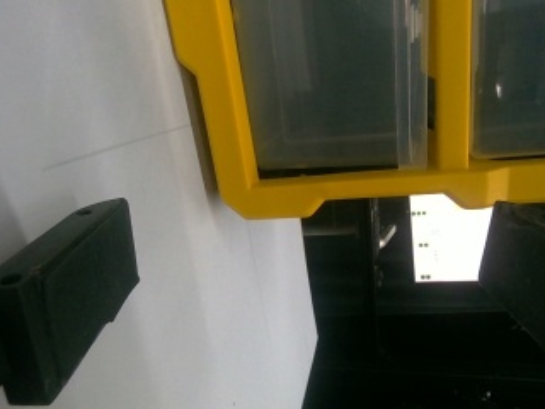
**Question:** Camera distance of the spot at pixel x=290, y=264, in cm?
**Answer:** ~34.3 centimeters

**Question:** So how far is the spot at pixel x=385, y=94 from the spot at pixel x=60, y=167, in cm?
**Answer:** ~12.5 centimeters

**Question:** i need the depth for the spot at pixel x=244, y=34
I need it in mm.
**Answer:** ~164 millimeters

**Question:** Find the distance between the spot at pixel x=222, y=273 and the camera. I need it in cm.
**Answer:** ~19.9 centimeters

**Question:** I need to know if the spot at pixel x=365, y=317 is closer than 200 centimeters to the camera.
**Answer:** yes

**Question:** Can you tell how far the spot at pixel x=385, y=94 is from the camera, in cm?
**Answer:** ~15.6 centimeters

